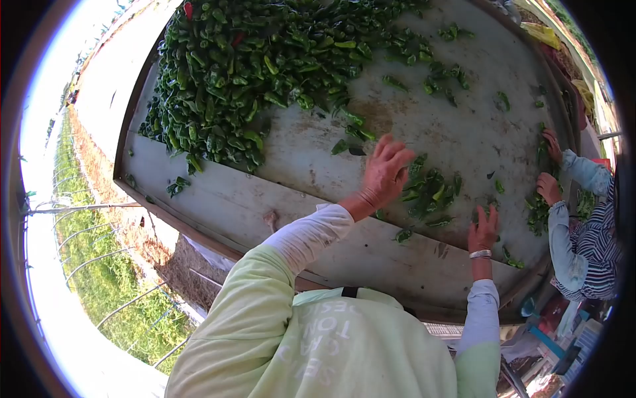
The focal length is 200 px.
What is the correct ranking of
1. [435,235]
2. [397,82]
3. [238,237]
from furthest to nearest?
[238,237]
[435,235]
[397,82]

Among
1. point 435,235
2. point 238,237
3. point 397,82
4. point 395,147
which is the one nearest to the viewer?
point 395,147

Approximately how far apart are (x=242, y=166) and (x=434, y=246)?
529mm

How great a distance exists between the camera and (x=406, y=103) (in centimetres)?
42.3

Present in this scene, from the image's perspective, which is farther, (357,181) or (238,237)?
(238,237)

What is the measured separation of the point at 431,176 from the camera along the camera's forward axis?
0.421 m

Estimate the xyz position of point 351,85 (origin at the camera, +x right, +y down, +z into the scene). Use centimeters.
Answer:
(7.8, -28.2, 43.8)

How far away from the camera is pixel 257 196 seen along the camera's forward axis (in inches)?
19.09

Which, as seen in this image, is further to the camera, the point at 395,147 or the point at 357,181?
the point at 357,181

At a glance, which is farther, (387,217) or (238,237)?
(238,237)

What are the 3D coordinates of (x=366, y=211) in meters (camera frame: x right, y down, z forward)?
(0.084, 0.021, 0.358)

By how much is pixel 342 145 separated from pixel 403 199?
0.616 feet

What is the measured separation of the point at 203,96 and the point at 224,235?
1.240ft

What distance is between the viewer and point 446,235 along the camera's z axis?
1.489 ft

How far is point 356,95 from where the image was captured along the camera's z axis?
44.1 centimetres

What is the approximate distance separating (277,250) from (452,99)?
536 mm

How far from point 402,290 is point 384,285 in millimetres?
56

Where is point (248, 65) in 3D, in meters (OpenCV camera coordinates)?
(-0.172, -0.323, 0.389)

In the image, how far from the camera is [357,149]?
45.6 centimetres

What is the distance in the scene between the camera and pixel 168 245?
196.1cm

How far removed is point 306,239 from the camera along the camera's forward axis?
0.321 meters

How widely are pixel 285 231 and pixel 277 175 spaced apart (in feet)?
0.685

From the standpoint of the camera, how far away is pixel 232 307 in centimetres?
19.4
